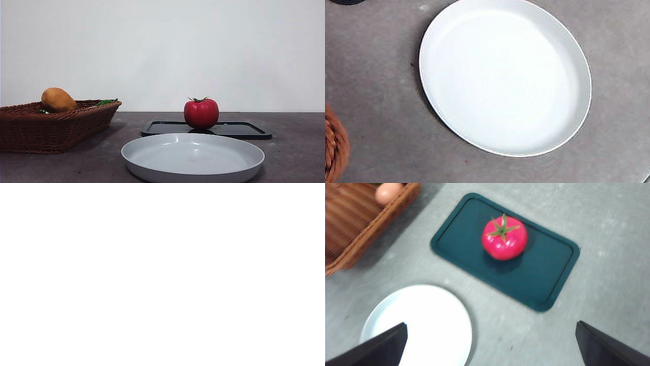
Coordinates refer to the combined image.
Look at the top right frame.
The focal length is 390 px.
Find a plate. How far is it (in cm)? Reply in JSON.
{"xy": [504, 73], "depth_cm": 42.4}
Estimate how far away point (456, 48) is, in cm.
41.2
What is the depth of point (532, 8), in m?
0.46
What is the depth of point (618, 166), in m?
0.44
